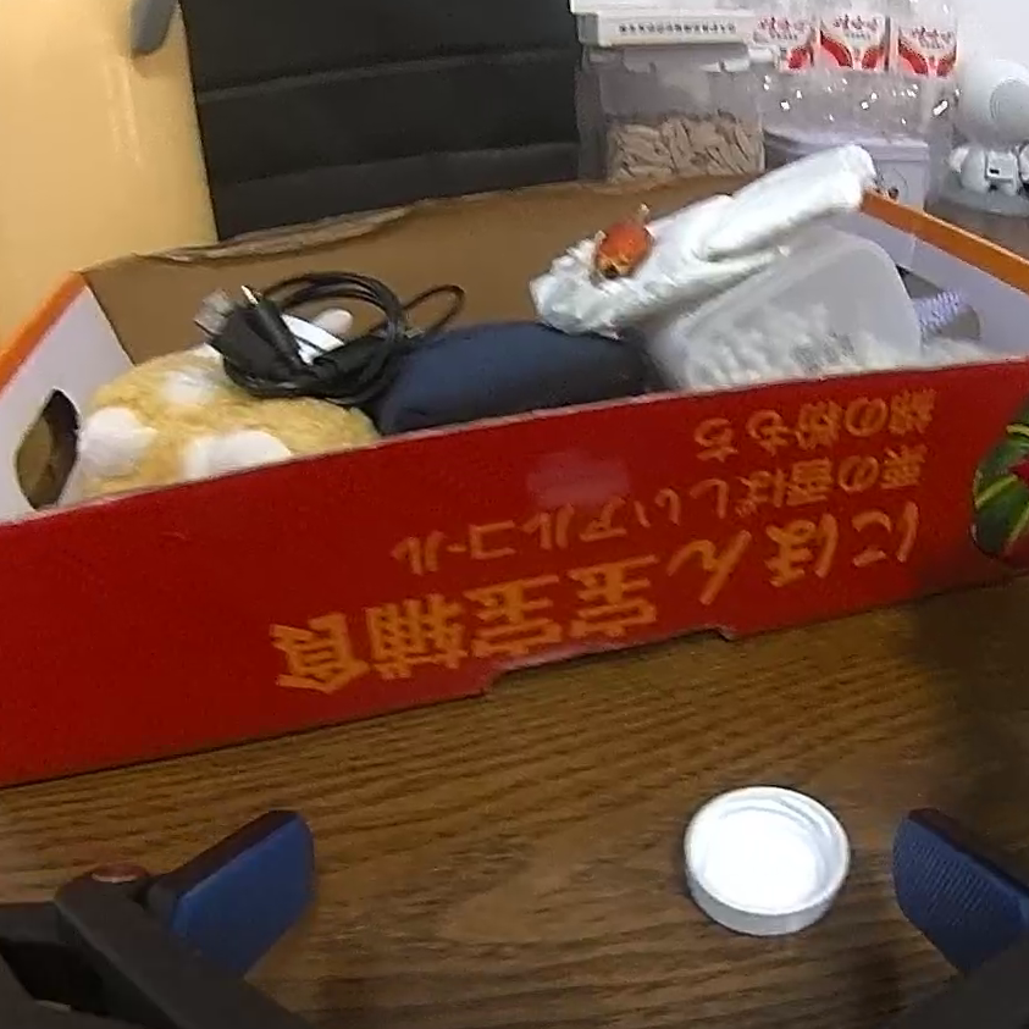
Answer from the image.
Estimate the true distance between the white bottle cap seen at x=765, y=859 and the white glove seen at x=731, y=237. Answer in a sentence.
Taking depth into account, the white bottle cap and the white glove are 14.5 centimeters apart.
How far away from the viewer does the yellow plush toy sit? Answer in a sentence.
The camera sees the yellow plush toy at a depth of 22.7 centimeters.
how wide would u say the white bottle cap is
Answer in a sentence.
The width of the white bottle cap is 3.1 centimeters.
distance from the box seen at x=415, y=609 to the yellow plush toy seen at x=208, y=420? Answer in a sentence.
A string stretched from the box to the yellow plush toy would measure 9.2 centimeters.
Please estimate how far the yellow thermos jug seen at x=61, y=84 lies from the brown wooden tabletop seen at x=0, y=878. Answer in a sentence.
As the crow flies, the yellow thermos jug to the brown wooden tabletop is 35.3 centimeters.
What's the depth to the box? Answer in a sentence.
In camera coordinates, the box has a depth of 18.9 centimeters.
